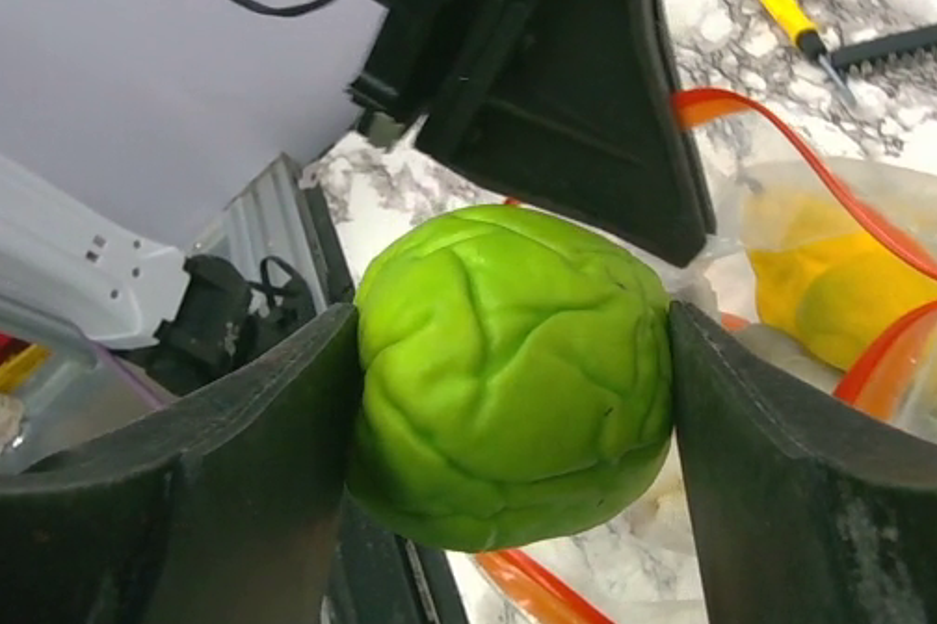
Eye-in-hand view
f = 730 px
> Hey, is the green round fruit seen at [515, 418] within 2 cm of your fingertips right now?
no
